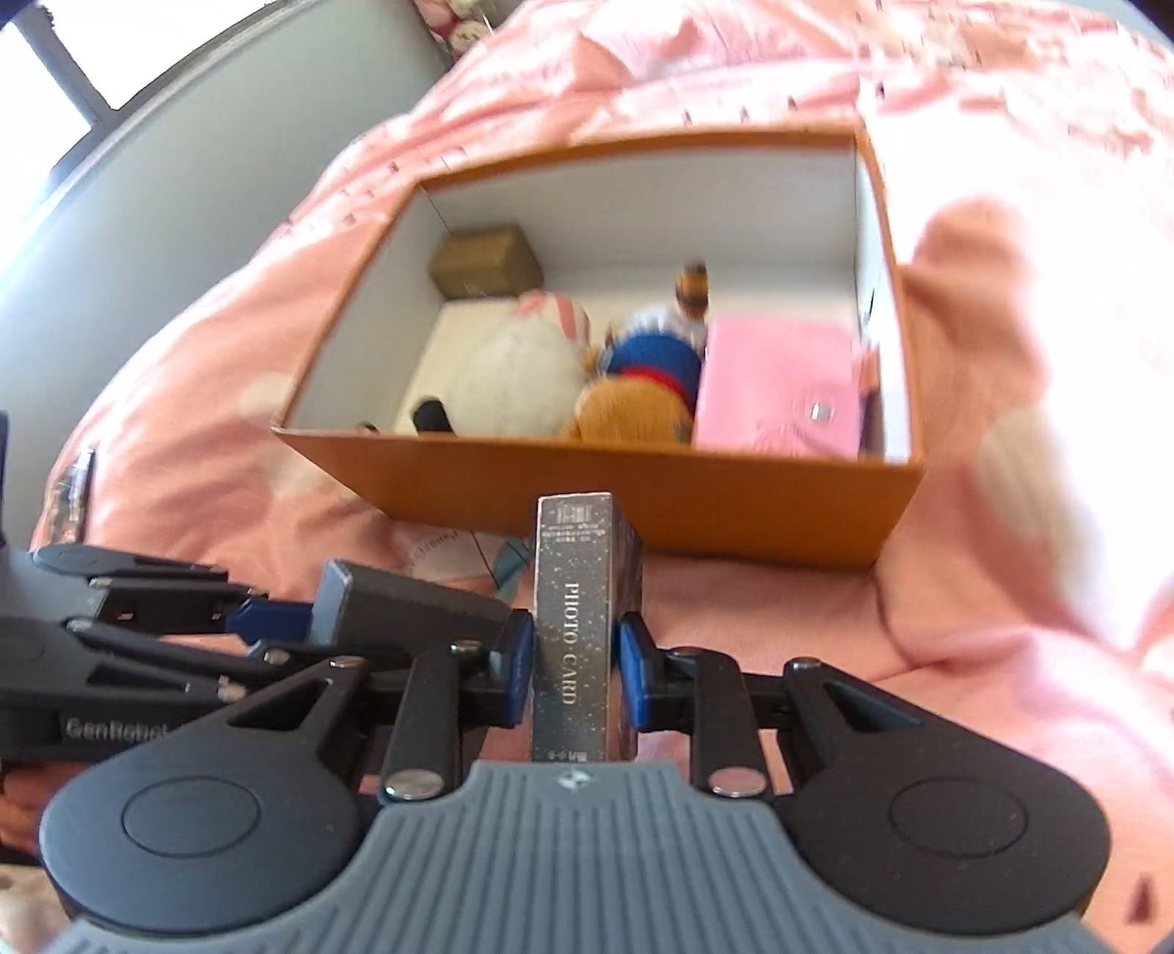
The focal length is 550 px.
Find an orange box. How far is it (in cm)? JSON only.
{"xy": [784, 216], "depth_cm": 30.3}
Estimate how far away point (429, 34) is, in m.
1.521
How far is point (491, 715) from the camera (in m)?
0.093
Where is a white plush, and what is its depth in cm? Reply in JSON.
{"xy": [519, 385], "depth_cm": 27.8}
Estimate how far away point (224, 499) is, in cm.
30.7
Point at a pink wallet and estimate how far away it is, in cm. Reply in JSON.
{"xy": [780, 385], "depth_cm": 24.4}
